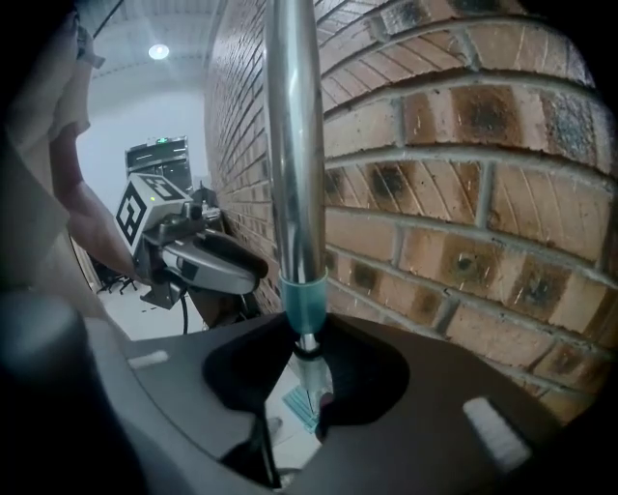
closer: the translucent teal collar at column 305, row 298 or pixel column 238, row 223	translucent teal collar at column 305, row 298
the mop handle at column 295, row 145 depth (centimetres)	5
depth of pixel column 372, row 207 (centimetres)	15
pixel column 230, row 163 minus pixel column 314, row 361 depth (centimetres)	60
depth of pixel column 219, row 172 (centimetres)	115
pixel column 391, row 296 distance from viewpoint (centimetres)	16
pixel column 351, row 136 depth (centimetres)	14
